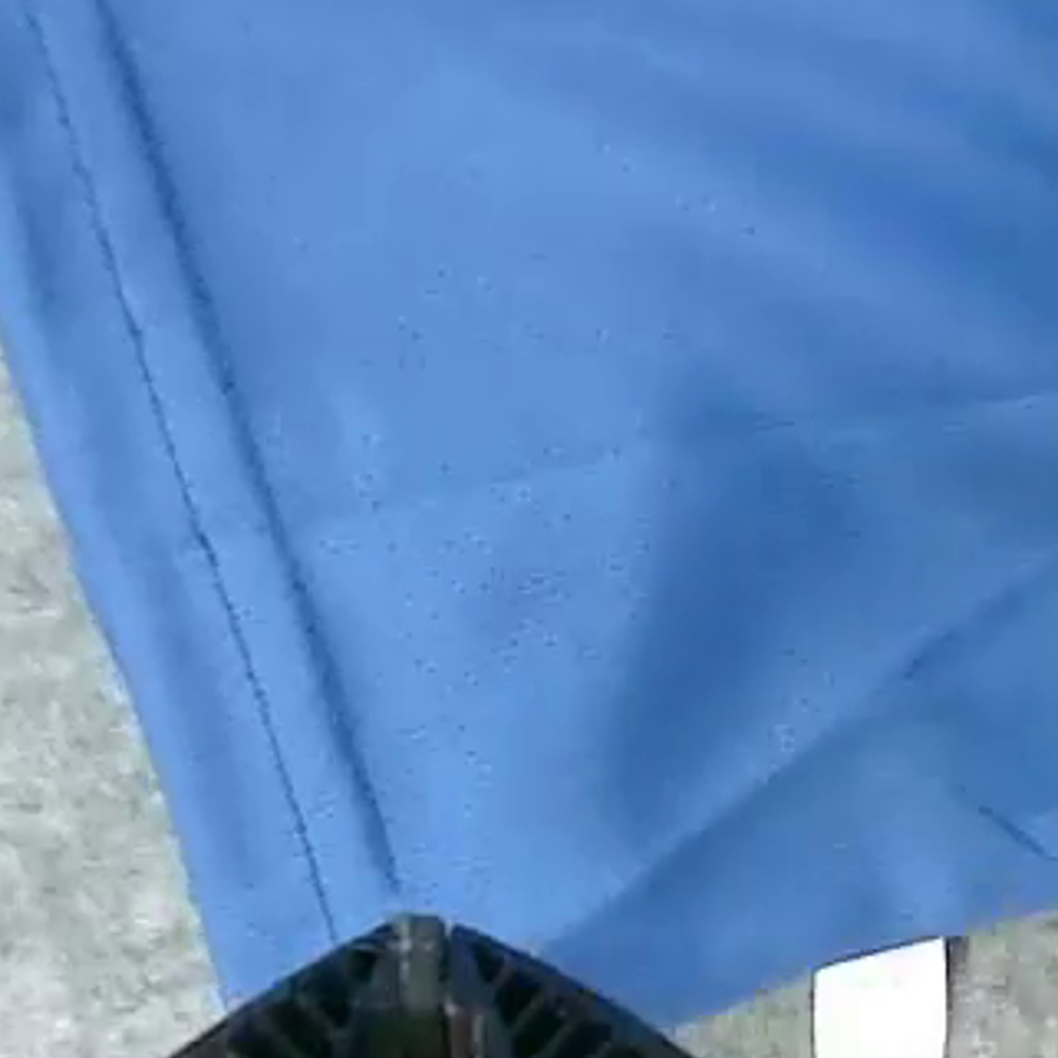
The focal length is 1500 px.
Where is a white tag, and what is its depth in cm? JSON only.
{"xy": [881, 1010], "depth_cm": 16.4}
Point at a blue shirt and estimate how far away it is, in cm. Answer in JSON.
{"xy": [805, 426], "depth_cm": 15.2}
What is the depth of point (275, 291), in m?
0.152
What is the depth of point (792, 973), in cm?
16.3
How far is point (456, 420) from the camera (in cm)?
15.3
